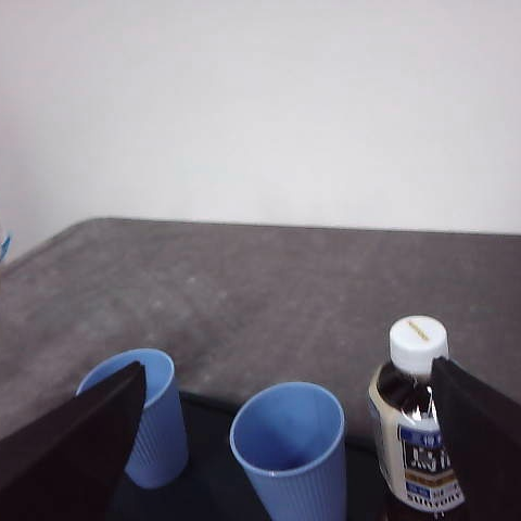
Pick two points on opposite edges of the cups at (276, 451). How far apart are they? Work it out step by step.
Physical size ~ 7.6 cm
Opposite edges: (233, 453), (344, 450)
Apparent size = sqrt((344 - 233)**2 + (453 - 450)**2) = 111 px
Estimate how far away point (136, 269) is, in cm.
83.0
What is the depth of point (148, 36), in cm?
79.3
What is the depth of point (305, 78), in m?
0.725
